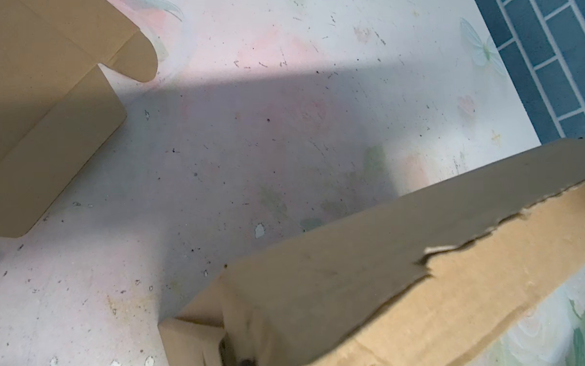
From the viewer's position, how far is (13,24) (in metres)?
0.23

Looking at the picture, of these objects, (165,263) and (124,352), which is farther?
(165,263)

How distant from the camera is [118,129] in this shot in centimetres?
25.2

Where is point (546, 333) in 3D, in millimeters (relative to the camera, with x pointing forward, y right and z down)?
(465, 325, 182)

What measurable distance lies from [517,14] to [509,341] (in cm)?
53.1

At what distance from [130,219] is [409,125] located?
1.152 feet

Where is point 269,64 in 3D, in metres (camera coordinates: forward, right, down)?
(0.350, -0.027, -0.118)

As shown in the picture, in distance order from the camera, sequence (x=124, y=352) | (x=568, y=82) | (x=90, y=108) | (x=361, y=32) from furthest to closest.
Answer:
(x=568, y=82) > (x=361, y=32) > (x=90, y=108) > (x=124, y=352)

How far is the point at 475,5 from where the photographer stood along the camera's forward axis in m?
0.62

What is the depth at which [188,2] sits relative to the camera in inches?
12.56

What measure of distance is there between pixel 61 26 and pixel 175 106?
107 millimetres

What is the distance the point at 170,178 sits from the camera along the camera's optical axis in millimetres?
263

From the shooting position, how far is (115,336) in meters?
0.21

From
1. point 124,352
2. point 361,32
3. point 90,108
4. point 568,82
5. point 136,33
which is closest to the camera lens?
point 124,352

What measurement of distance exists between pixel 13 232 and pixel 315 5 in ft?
1.26

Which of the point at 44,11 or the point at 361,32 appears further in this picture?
the point at 361,32

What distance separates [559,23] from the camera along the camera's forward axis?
1.981 ft

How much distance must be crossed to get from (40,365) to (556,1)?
821 mm

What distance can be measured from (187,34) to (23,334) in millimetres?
265

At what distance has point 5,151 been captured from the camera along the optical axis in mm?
207

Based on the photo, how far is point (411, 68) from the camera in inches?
18.74

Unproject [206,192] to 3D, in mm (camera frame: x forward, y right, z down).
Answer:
(276, -77, 9)

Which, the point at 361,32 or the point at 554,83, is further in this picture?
the point at 554,83
